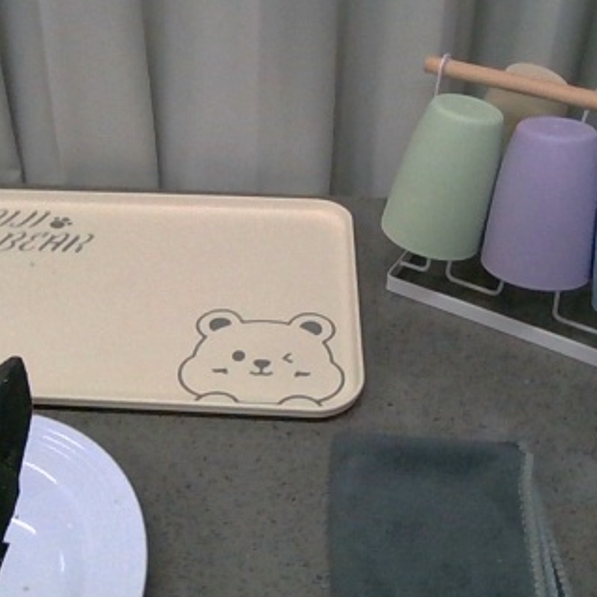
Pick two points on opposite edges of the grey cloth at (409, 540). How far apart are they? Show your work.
Real span: about 12.3 cm
Edge pixels: (330, 540), (553, 540)
Apparent span = 553 - 330 = 223 px
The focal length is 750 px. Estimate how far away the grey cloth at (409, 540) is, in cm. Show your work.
Depth = focal length * real span / apparent span = 750 * 12.3 / 223 = 41.4 cm
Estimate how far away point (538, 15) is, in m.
0.682
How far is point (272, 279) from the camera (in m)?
0.638
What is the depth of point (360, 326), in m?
0.572
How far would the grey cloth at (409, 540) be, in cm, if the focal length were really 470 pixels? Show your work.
Depth = focal length * real span / apparent span = 470 * 12.3 / 223 = 25.9 cm
